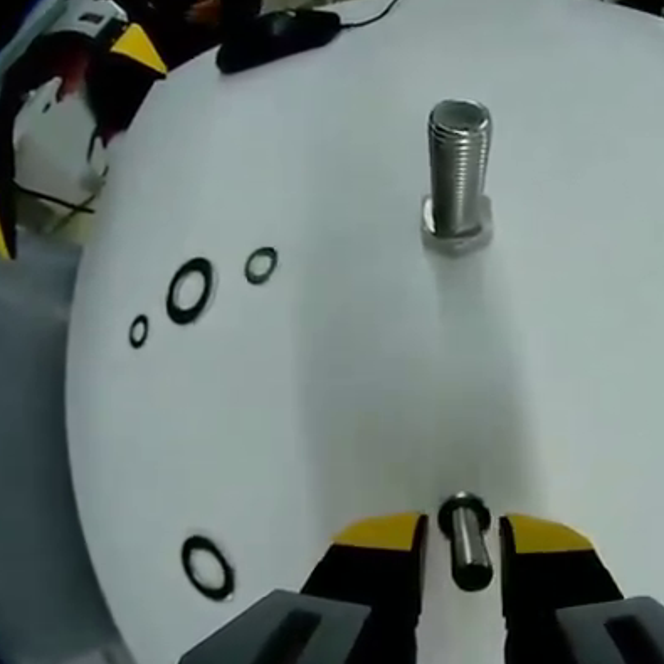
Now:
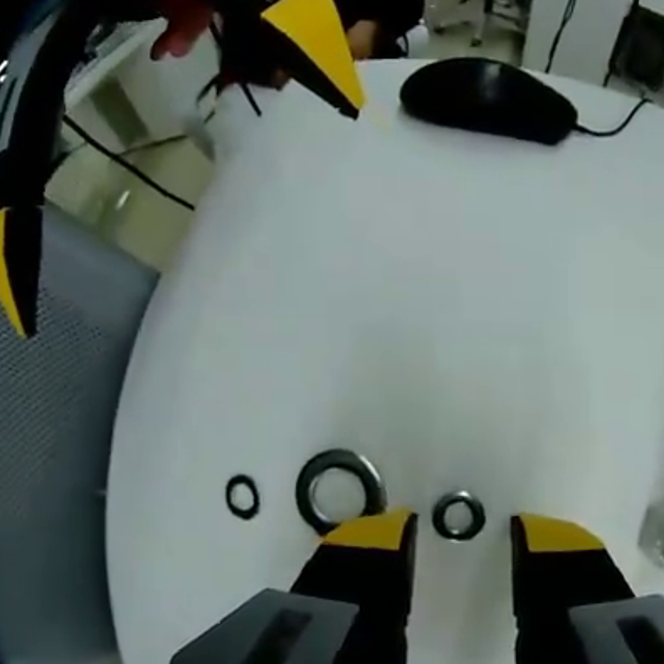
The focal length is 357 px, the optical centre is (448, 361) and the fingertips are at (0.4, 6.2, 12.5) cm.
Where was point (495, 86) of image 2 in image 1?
[281, 26]
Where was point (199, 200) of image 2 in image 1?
[98, 205]
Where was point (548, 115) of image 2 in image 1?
[320, 27]
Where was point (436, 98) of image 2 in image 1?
[239, 53]
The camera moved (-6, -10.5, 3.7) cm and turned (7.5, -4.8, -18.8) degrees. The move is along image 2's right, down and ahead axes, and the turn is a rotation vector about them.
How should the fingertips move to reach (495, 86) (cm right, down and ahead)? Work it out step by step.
Same point in image 1: (281, 26)
Lens distortion: too large to triangulate
Depth by eye ≈ 16.3 cm
Right of the camera ≈ 2.7 cm
Down from the camera ≈ -16.2 cm
From the fingertips = (right, down, depth) - fingertips = (2.7, -16.2, 16.3) - (0.4, 6.2, 12.5) = (2.3, -22.4, 3.8) cm
Is that point where the fingertips would close? no
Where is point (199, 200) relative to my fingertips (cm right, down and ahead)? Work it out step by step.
Same point in image 1: (98, 205)
Lens distortion: too large to triangulate
Depth by eye ≈ 17.3 cm
Right of the camera ≈ -16.3 cm
Down from the camera ≈ -10.5 cm
From the fingertips = (right, down, depth) - fingertips = (-16.3, -10.5, 17.3) - (0.4, 6.2, 12.5) = (-16.7, -16.7, 4.8) cm
Is that point where the fingertips would close? no
